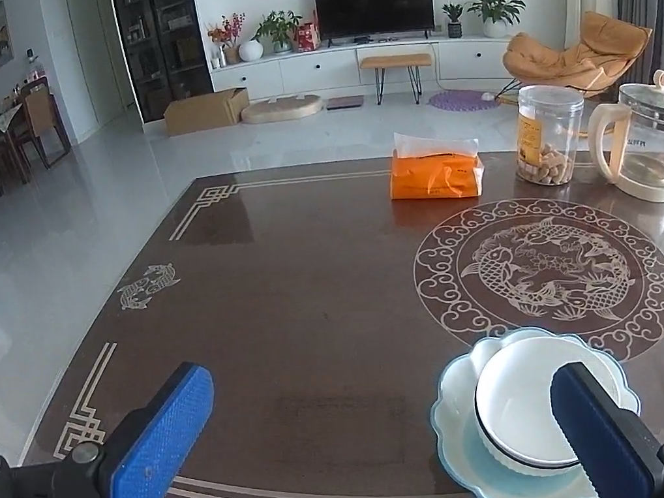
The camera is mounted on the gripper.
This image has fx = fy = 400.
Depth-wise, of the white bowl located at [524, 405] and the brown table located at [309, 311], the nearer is the white bowl.
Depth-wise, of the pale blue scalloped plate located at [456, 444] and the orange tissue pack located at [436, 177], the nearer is the pale blue scalloped plate.
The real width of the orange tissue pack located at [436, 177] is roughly 9.7cm.
